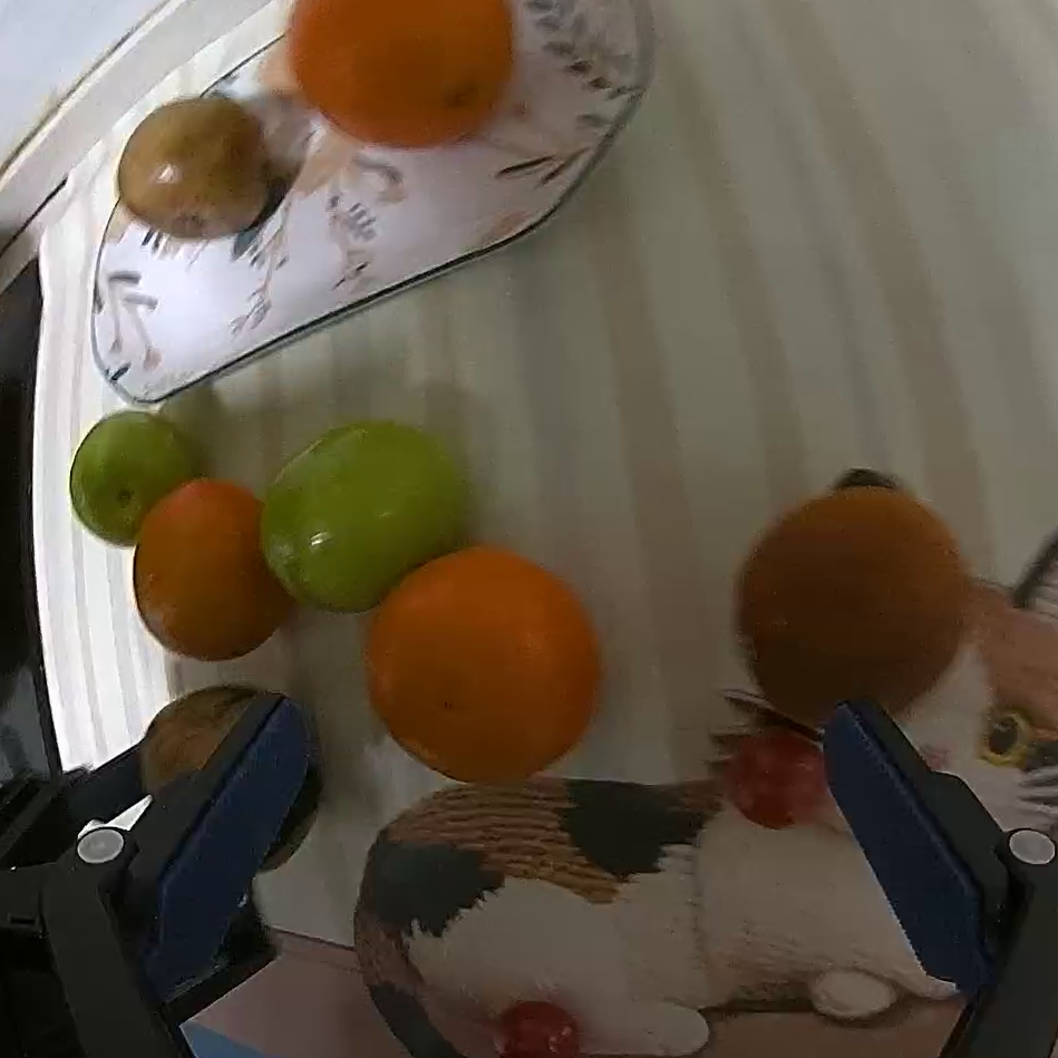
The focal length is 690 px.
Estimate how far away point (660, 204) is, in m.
0.20
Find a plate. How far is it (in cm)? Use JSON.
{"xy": [366, 224], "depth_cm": 23.0}
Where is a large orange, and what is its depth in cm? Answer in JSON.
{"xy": [403, 22], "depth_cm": 15.5}
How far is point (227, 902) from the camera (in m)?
0.08
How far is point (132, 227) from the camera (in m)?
0.27
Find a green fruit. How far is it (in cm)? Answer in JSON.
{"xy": [372, 501], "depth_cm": 17.9}
